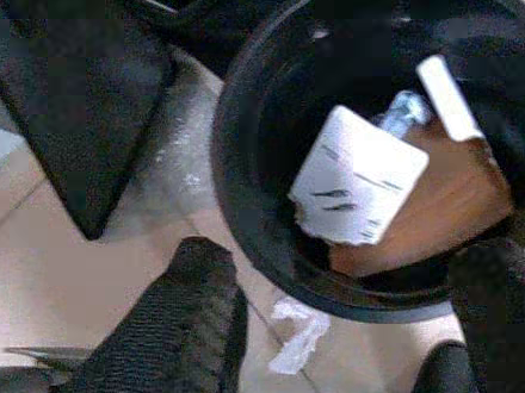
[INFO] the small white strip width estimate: 2.5cm
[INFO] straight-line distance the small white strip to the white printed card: 10.1cm
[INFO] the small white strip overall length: 7.6cm
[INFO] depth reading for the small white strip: 40.6cm
